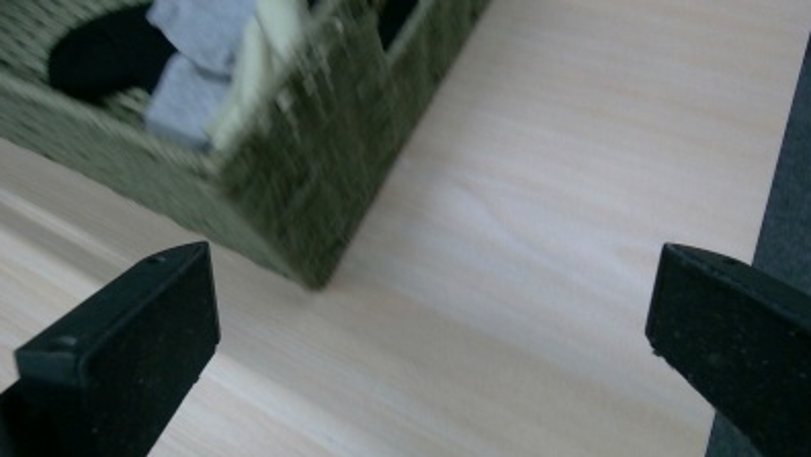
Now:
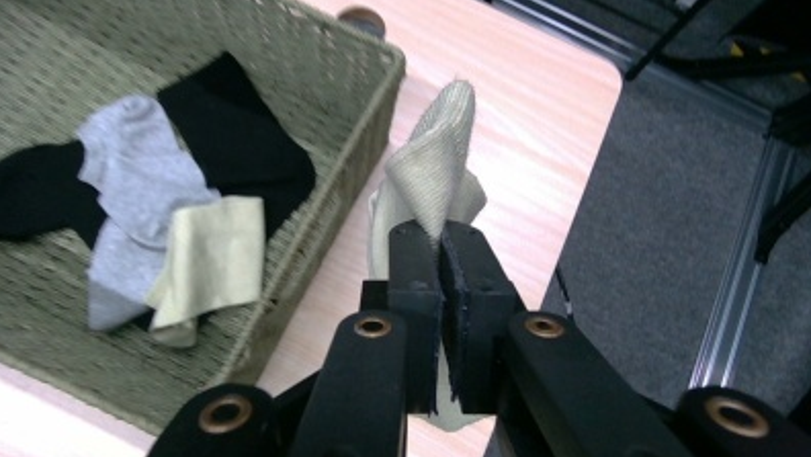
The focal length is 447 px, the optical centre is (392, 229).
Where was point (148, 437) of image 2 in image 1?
hidden
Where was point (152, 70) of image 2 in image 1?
out of view
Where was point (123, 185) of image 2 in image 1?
[193, 15]
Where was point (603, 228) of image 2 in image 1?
[781, 210]
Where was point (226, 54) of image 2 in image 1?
out of view
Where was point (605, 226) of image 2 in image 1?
[784, 207]
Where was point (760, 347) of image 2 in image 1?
out of view
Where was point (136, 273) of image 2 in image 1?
[198, 106]
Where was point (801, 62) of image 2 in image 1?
out of view
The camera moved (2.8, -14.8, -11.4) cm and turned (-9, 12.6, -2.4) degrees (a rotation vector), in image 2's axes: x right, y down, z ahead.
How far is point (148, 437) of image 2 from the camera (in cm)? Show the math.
Same point in image 1: hidden, so can't triangulate
Depth by eye ≈ 32.9 cm
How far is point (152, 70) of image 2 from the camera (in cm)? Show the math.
Same point in image 1: out of view, so can't triangulate
Depth by eye ≈ 38.9 cm
